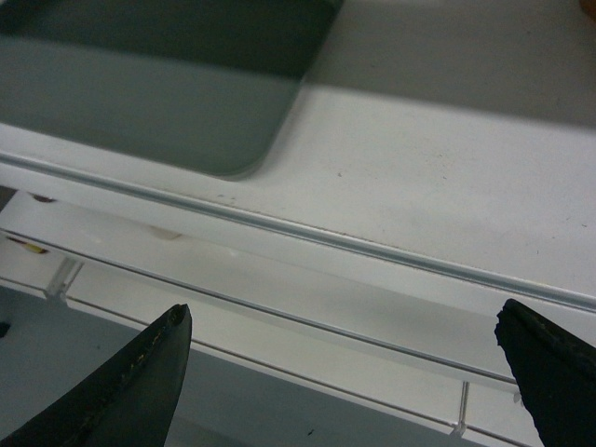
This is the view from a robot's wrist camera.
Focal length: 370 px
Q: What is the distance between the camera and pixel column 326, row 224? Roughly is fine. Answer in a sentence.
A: Seen from the camera, pixel column 326, row 224 lies at a depth of 25 centimeters.
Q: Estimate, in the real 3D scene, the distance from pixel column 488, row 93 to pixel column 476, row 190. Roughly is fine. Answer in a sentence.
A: From pixel column 488, row 93 to pixel column 476, row 190 it is 10 centimeters.
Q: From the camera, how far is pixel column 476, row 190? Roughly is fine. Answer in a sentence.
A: From where the picture was taken, pixel column 476, row 190 is about 25 centimeters away.
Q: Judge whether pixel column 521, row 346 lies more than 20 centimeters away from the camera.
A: No
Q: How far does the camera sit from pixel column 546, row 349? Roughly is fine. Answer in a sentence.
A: The camera sees pixel column 546, row 349 at a depth of 8 centimeters.
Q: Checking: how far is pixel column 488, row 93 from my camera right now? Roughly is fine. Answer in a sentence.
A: The estimated depth of pixel column 488, row 93 from the camera is 30 centimeters.
